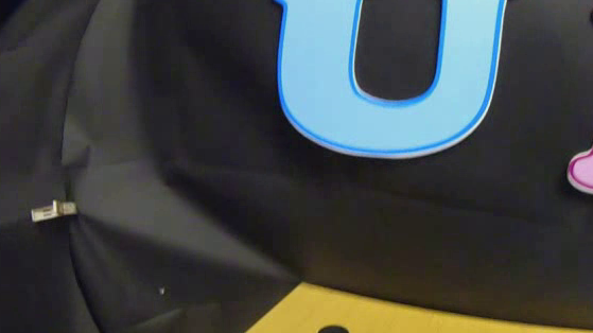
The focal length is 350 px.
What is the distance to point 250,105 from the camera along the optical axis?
0.506 m

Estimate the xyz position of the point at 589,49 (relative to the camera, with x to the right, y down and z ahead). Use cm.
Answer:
(30.1, -18.0, 26.3)

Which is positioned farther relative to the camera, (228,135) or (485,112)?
(228,135)

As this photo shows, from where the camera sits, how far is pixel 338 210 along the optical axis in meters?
0.488

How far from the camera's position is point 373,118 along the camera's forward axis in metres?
0.409

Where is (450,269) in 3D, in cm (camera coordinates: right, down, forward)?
(22.0, 17.1, 43.4)

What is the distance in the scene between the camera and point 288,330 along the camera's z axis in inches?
19.91

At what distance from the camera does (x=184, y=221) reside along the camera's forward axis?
638 mm

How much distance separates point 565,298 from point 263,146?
53.3 cm

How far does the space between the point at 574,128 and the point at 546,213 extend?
13.1 cm

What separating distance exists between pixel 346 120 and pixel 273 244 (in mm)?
289

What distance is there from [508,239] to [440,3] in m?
0.360

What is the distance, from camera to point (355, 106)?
1.369ft

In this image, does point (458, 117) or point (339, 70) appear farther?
point (339, 70)

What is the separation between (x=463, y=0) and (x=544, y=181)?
0.275m

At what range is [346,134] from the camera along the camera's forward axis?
0.432 meters

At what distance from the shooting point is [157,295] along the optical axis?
638mm

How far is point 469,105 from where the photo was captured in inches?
13.64

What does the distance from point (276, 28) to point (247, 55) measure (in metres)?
0.062

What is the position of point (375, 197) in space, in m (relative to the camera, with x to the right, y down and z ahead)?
(0.106, 0.048, 0.449)

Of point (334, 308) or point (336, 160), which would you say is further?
point (334, 308)
